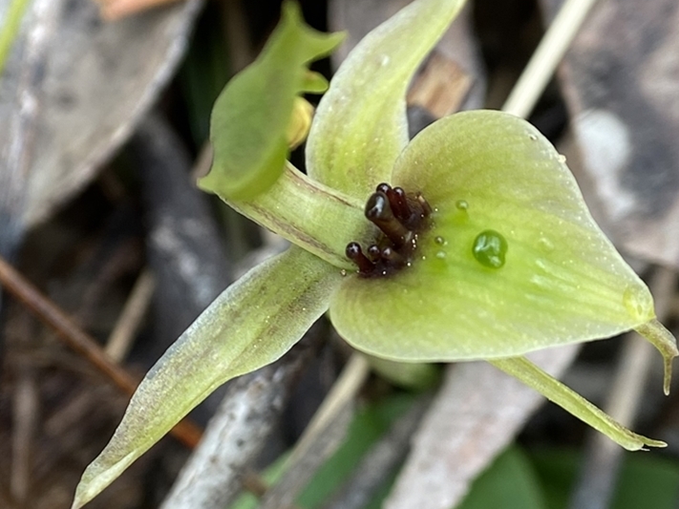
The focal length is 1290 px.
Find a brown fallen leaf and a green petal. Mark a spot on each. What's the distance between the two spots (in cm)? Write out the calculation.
Brown fallen leaf: at (453, 455), depth ≈ 9.1 cm
Green petal: at (512, 231), depth ≈ 6.7 cm
Difference across the image ≈ 1.6 cm
Depth difference = 9.1 - 6.7 = 2.4 cm
Total distance = √(difference across the image² + depth difference²) = √(1.6² + 2.4²) = 2.9 cm
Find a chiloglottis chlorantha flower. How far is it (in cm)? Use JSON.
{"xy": [392, 230], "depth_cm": 6.9}
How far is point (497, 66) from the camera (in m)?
0.108
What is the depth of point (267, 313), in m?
0.070
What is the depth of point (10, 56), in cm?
10.6
